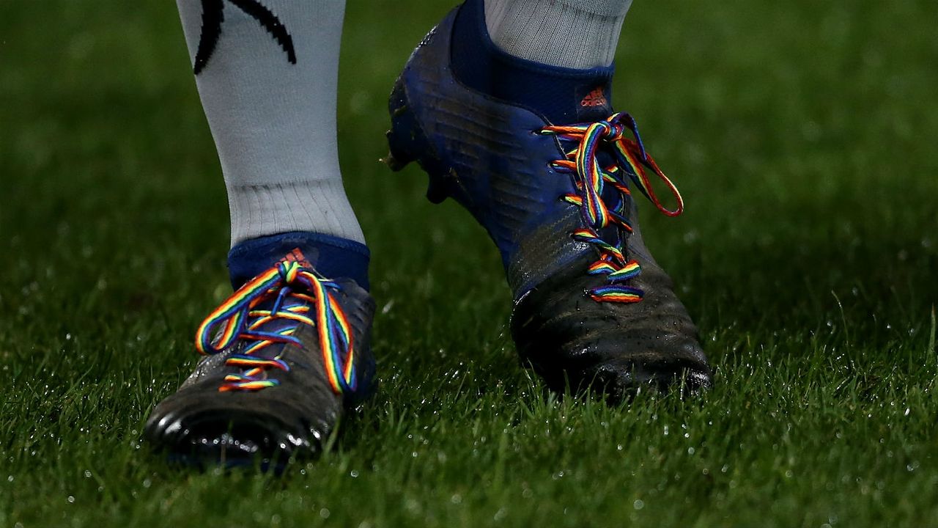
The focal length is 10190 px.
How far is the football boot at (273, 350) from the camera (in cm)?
545.8
